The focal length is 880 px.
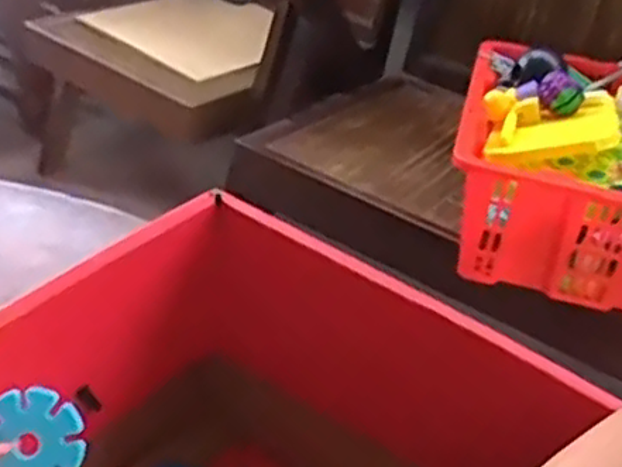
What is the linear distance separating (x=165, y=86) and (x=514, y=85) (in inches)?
20.59

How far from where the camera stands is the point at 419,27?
53.87 inches

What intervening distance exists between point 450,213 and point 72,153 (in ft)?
2.788

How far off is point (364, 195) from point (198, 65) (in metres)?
0.457

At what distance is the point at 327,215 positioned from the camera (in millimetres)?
1123

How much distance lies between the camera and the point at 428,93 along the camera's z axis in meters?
1.355

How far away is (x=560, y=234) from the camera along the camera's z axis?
2.955 feet

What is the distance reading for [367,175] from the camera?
45.39 inches

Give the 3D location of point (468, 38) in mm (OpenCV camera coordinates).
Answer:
(236, -291, 1292)

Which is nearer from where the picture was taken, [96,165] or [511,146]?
[511,146]

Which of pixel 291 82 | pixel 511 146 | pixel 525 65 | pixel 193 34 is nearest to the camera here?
pixel 511 146

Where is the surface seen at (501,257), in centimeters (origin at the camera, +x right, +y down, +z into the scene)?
(20.7, 2.6, 94.4)

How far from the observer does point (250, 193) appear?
3.939 ft

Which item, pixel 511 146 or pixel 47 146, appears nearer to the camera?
pixel 511 146

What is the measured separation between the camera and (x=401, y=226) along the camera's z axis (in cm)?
106.6

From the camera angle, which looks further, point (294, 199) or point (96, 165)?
point (96, 165)

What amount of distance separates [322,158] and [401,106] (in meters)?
0.225

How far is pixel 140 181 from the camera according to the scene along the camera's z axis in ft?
5.393

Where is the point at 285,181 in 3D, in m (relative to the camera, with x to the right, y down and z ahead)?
(-0.032, -0.068, 1.136)

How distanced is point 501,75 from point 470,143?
244 millimetres

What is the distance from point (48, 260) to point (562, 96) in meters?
0.615

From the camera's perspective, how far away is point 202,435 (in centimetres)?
50.9

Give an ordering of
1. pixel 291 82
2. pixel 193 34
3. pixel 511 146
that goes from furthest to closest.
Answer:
1. pixel 193 34
2. pixel 291 82
3. pixel 511 146
